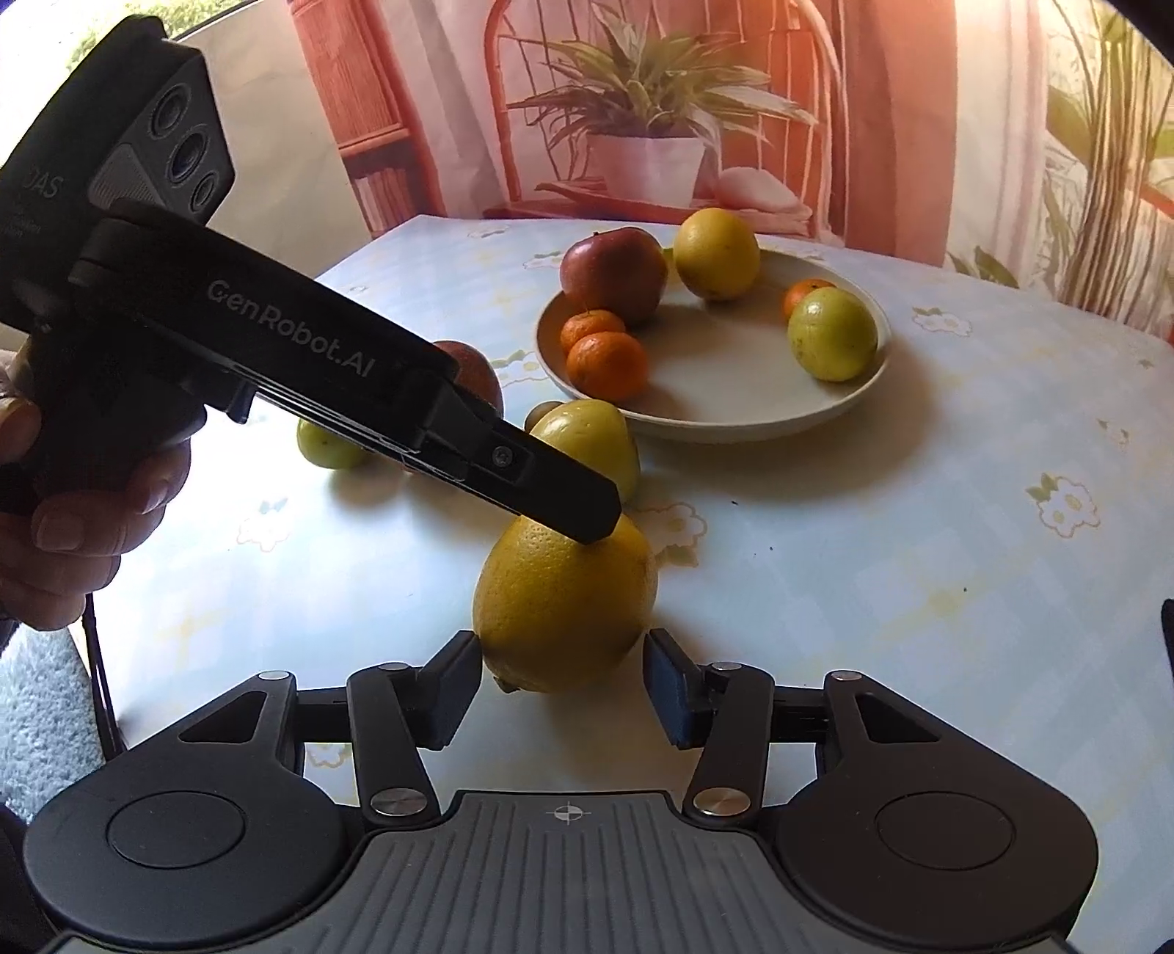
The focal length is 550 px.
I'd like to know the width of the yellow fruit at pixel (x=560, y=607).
approx. 0.049 m
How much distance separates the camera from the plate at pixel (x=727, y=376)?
approx. 0.271 m
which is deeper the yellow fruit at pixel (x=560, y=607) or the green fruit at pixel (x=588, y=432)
the green fruit
